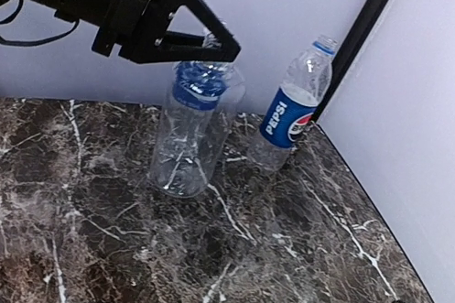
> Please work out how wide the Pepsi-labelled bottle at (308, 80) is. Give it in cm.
I'd say 5.5 centimetres.
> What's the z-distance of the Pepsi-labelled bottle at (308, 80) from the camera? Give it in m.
It's 0.390 metres away.
